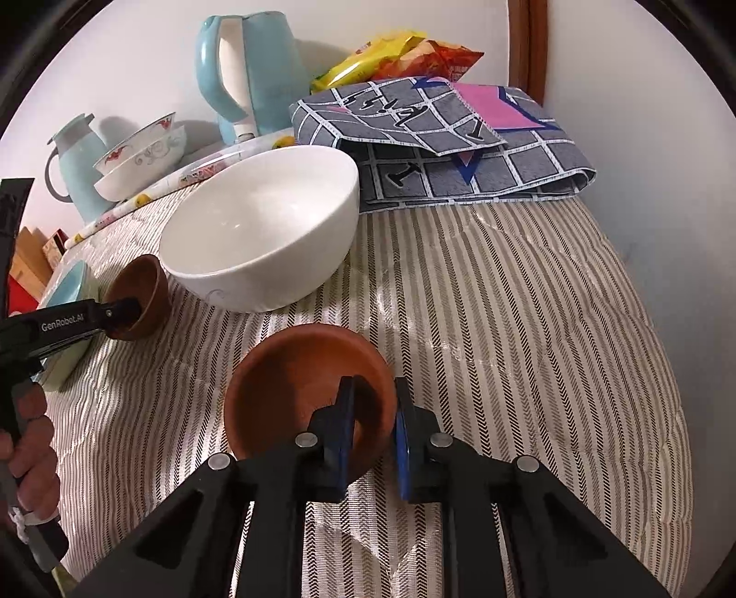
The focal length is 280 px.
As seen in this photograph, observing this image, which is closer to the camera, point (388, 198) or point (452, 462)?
point (452, 462)

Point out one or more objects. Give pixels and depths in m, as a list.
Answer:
- folded grey checked cloth (460, 147): 0.193 m
- dark brown bowl (142, 294): 0.176 m
- large white bowl (261, 230): 0.181 m
- terracotta bowl (298, 381): 0.121 m

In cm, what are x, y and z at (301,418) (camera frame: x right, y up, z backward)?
(-3.2, -4.6, -11.6)

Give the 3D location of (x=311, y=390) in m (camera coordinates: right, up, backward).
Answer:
(-0.028, -0.034, -0.121)

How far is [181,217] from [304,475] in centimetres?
16.8

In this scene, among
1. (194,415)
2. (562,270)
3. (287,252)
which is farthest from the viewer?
(562,270)

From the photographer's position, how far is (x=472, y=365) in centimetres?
13.4

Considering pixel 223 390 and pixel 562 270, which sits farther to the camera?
pixel 562 270

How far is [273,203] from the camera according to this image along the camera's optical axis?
0.18 m

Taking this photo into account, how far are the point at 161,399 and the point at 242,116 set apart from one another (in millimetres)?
319

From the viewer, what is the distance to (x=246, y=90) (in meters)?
0.24

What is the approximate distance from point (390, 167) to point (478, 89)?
15.3 centimetres

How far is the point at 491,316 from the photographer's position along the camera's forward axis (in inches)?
5.80

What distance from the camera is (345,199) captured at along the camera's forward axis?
0.390ft

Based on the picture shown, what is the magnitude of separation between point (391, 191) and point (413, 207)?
2.1cm

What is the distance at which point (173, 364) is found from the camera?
0.15 m

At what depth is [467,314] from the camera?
15.0 cm

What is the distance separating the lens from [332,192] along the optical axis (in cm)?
15.9
